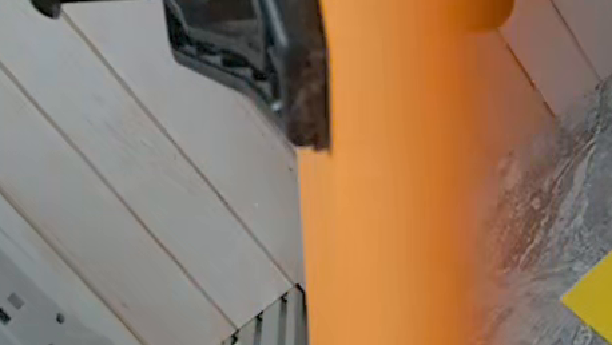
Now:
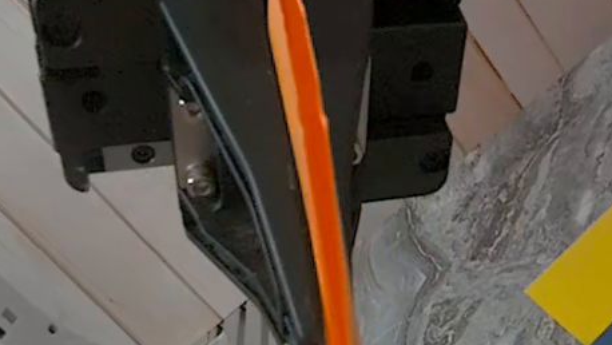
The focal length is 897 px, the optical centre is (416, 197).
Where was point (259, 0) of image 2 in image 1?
moved
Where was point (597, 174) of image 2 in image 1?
out of view
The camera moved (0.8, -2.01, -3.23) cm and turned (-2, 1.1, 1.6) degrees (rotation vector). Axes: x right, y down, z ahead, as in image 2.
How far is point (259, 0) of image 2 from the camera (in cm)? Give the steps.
Match in image 1: it moved, so can't triangulate
Estimated depth ≈ 18.3 cm
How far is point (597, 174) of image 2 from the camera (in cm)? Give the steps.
Match in image 1: out of view, so can't triangulate
Estimated depth ≈ 62.4 cm
